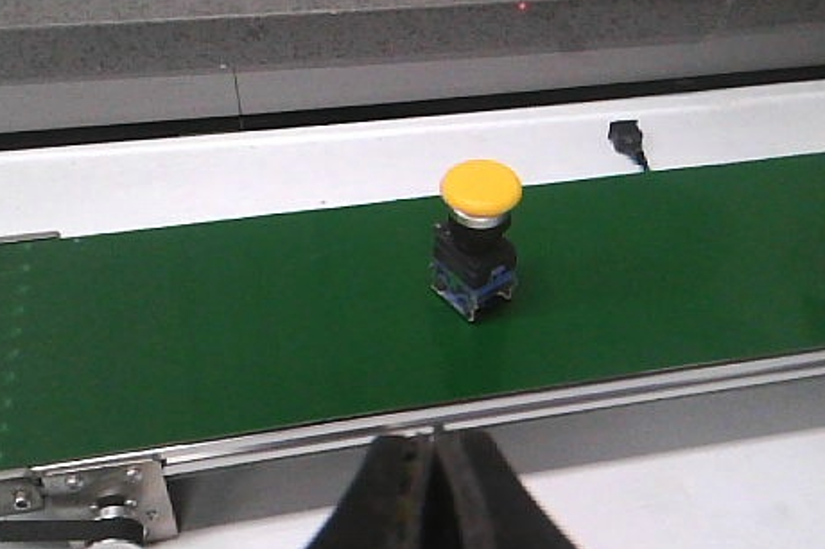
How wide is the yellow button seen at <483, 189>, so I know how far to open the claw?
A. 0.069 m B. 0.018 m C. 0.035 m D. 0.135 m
C

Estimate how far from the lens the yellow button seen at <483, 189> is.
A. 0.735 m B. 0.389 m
B

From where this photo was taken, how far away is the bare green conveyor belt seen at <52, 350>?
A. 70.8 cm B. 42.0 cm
B

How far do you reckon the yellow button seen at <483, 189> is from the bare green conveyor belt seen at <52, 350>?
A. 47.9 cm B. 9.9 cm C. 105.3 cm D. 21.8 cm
D

